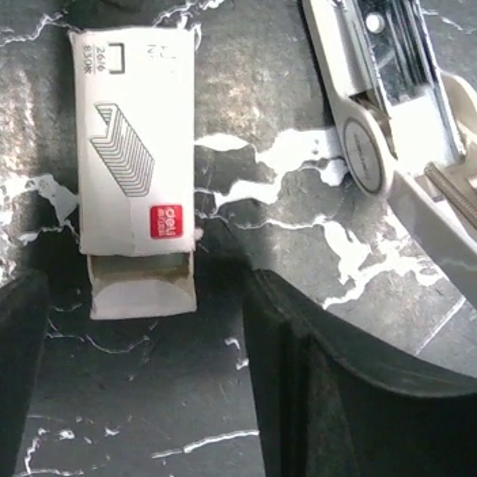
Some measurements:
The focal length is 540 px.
Measure the sideways offset of the box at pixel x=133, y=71 from the jaws.
-> Left by 0.1 cm
Would the hand remain short of the box following a 4 cm forward move along its axis?
[A] Yes
[B] No
-> [B] No
